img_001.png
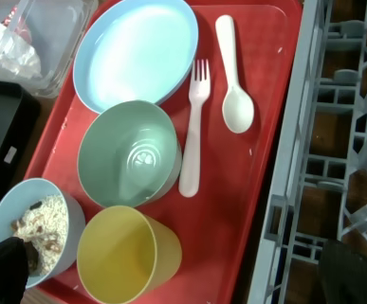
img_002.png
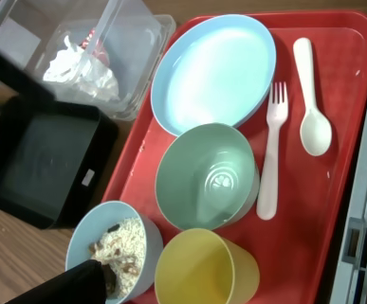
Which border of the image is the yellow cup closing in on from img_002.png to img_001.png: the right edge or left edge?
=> left edge
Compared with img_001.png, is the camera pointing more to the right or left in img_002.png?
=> left
